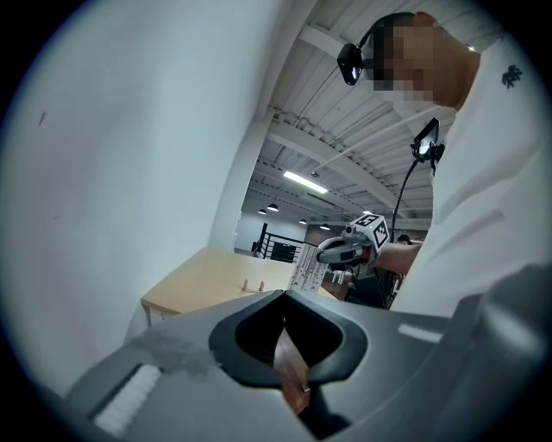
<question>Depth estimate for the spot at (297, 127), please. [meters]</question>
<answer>2.1 meters</answer>
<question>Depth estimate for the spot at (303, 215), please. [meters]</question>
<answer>4.7 meters</answer>
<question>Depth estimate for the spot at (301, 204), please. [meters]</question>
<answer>4.4 meters</answer>
